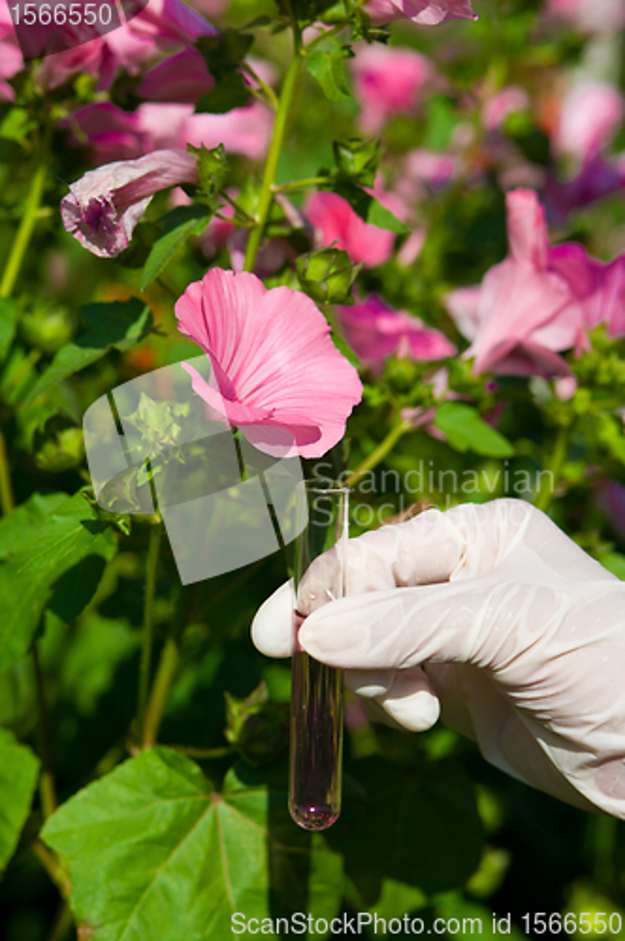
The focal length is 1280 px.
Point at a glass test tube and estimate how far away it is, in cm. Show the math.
Location: (315, 674)
Edge pixels: (311, 829), (322, 486)
Span in pixels = √((322 - 311)² + (829 - 486)²) = 343 px
Real span ≈ 10.3 cm
Distance = focal length × real span / span in pixels = 1280 × 10.3 / 343 = 38.4 cm
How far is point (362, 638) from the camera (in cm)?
39.1
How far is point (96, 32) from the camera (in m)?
0.446
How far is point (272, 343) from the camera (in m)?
0.386
